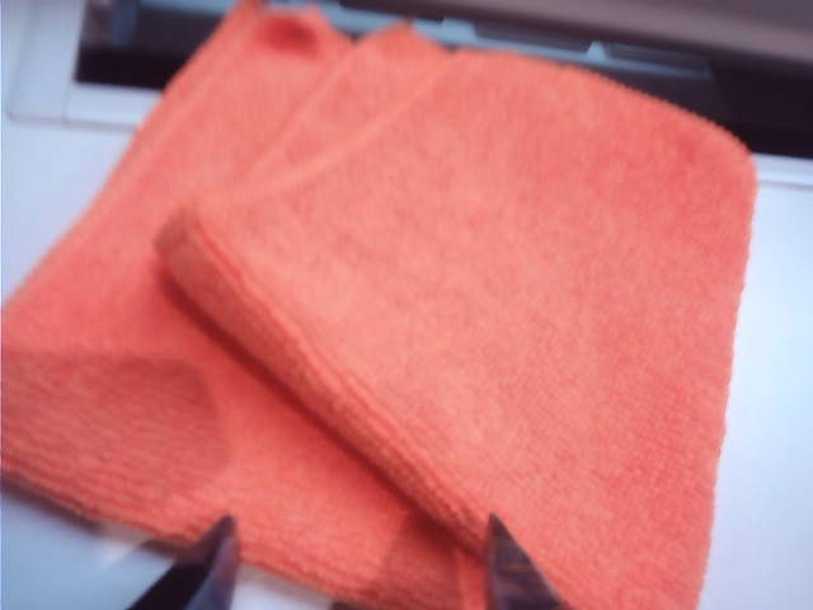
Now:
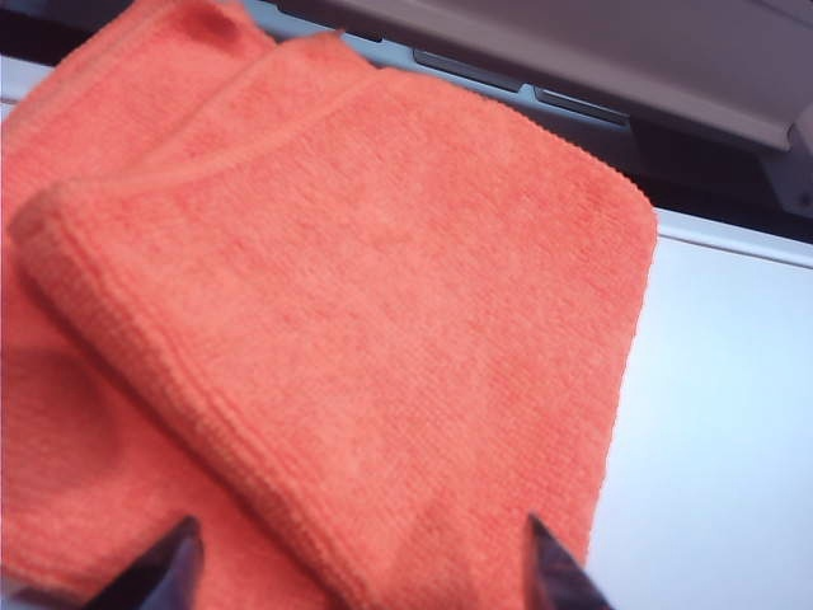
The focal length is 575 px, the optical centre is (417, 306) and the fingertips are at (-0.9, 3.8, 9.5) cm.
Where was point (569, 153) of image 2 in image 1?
[655, 108]
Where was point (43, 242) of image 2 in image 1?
[188, 251]
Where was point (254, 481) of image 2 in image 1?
[389, 451]
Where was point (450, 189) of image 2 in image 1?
[536, 162]
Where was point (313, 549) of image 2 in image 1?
[449, 512]
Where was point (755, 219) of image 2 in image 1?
out of view
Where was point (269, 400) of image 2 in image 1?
[394, 378]
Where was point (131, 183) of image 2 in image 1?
[252, 192]
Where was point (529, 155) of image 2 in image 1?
[612, 116]
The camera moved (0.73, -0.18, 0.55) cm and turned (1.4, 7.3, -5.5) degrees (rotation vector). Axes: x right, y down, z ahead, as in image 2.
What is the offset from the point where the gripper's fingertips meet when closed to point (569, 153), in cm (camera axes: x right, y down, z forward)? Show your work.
In image 1: (655, 108)
Lens distortion: small, but the shift is too small to rely on once the turn is undone
Estimated depth ≈ 19.1 cm
Right of the camera = (x − centre x) × depth / focal length = (569 − 417) × 19.1 / 575 = 5.0 cm
Down from the camera = (y − centre y) × depth / focal length = (153 − 306) × 19.1 / 575 = -5.1 cm
From the fingertips = (right, down, depth) − fingertips = (5.0, -5.1, 19.1) − (-0.9, 3.8, 9.5) = (5.9, -8.9, 9.6) cm
Between the fingers? no
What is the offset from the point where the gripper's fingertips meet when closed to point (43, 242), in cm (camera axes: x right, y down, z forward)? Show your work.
In image 1: (188, 251)
Lens distortion: small
Corrected for the turn = (188, 251) rotated by (-1.4, -7.3, 5.5) degrees = (105, 236)
Disparity in x = 105 − 43 = 62 px
Pixels from centre = 105 − 417 = -312 px
Depth = (focal length × move right − pixels from centre × move ahead) / disparity = (575 × 0.73 − (-312) × 0.55) / 62 = (419.75 − (-171.6)) / 62 = 591.35 / 62 = 9.5 cm
Right of the camera = (x − centre x) × depth / focal length = (43 − 417) × 9.5 / 575 = -6.2 cm
Down from the camera = (y − centre y) × depth / focal length = (242 − 306) × 9.5 / 575 = -1.1 cm
From the fingertips = (right, down, depth) − fingertips = (-6.2, -1.1, 9.5) − (-0.9, 3.8, 9.5) = (-5.3, -4.9, 0.0) cm
Between the fingers? no
